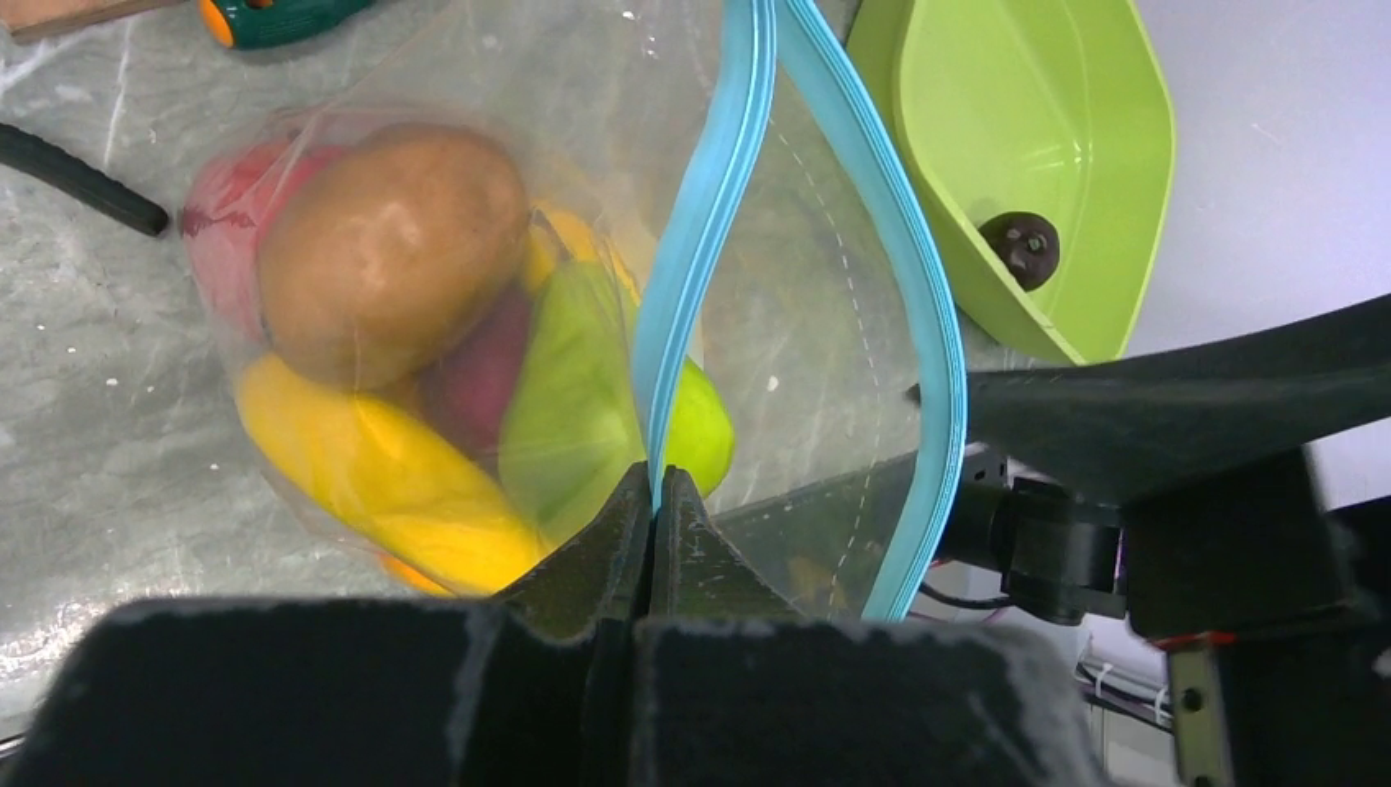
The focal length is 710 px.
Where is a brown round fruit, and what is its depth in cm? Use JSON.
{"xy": [389, 254], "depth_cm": 18.1}
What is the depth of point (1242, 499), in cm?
17.5
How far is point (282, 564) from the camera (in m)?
0.29
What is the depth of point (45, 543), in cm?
24.2
